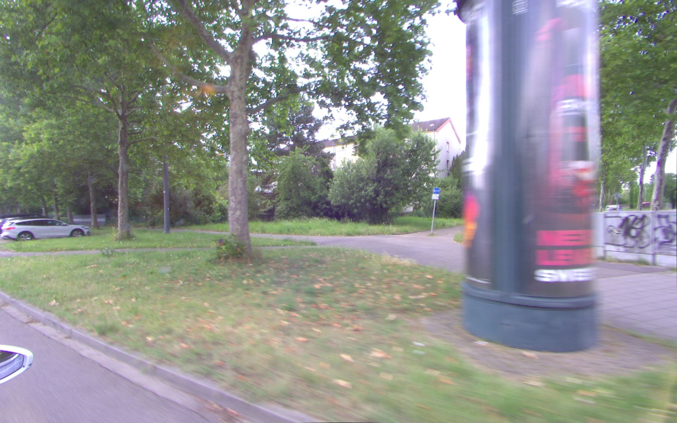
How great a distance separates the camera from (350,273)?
26.6 ft

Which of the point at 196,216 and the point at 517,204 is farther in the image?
the point at 196,216

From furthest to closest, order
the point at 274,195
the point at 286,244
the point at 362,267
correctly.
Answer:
the point at 274,195 → the point at 286,244 → the point at 362,267

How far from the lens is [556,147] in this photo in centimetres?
366

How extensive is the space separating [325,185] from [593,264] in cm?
3093

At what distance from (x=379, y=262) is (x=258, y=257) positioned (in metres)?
3.54

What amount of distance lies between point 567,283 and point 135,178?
123ft

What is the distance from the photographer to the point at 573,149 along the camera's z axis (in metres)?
3.69

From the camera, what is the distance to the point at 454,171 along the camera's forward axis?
161ft

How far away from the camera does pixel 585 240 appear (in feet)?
12.3

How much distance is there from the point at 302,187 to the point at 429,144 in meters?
12.9

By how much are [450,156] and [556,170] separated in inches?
2149

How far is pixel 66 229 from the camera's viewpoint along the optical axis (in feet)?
78.2

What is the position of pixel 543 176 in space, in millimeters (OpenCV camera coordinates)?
(2176, -422, 3679)

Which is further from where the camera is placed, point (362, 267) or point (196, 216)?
point (196, 216)

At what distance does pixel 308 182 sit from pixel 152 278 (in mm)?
25105

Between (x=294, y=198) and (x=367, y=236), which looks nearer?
(x=367, y=236)

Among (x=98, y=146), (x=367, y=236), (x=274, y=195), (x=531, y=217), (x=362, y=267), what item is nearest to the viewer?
(x=531, y=217)

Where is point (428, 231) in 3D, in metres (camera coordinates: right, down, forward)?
(6.51, 0.96, 25.17)

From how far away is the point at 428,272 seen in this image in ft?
28.3

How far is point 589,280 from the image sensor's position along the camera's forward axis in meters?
3.77

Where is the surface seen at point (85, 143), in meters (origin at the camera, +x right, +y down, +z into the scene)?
(-16.53, -4.64, 22.61)

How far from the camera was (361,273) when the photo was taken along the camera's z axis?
8296 millimetres
